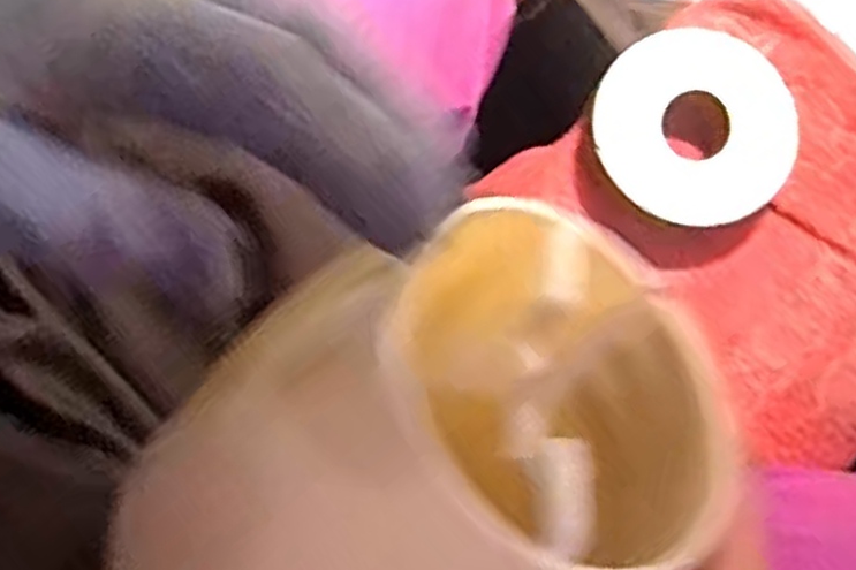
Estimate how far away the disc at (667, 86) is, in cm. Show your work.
Edge pixels: (588, 127), (799, 127)
True size: about 10.9 cm
Size in pixels = 799 - 588 = 211 px
Focal length: about 890 px
Depth = focal length * true size / size in pixels = 890 * 10.9 / 211 = 46.0 cm
